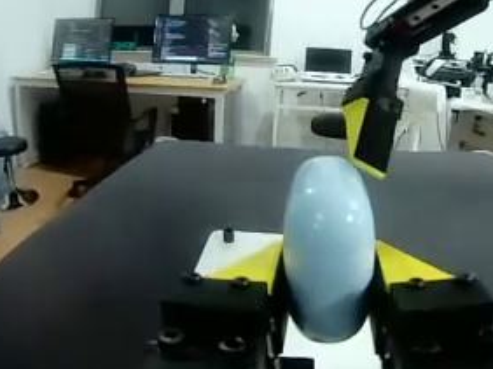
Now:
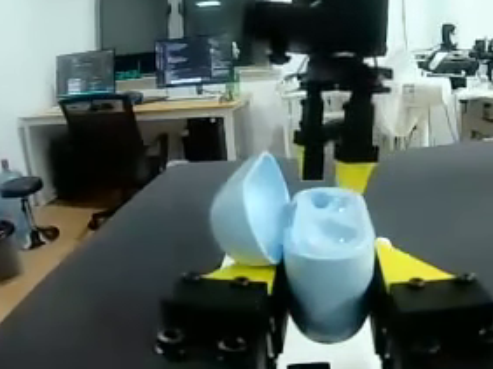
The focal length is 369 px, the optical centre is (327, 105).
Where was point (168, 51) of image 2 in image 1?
[167, 27]
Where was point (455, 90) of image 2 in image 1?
[449, 98]
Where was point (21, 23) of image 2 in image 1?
out of view
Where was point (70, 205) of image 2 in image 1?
[52, 170]
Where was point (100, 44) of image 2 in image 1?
[100, 12]
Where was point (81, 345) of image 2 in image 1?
[55, 316]
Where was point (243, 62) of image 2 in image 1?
[241, 46]
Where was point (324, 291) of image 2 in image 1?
moved
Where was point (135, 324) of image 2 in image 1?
[112, 299]
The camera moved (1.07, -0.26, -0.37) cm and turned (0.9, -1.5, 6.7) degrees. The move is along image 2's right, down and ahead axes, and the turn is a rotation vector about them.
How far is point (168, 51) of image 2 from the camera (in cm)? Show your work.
Match in image 1: (167, 27)
Lens distortion: too large to triangulate
Depth by eye ≈ 231.7 cm
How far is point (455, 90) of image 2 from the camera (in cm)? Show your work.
Match in image 1: (449, 98)
Lens distortion: too large to triangulate
Depth by eye ≈ 177.6 cm
